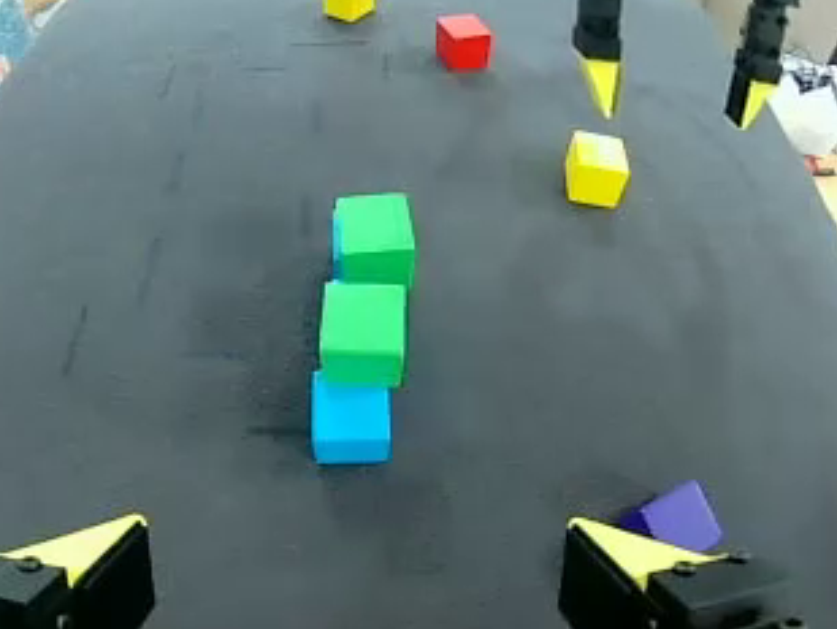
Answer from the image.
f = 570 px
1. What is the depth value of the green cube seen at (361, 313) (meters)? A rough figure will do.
~0.21 m.
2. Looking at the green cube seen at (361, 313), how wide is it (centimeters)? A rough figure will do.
~3 cm.
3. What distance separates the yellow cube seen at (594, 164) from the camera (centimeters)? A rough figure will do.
~29 cm.
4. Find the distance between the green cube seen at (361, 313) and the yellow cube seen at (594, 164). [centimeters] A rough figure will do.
~17 cm.
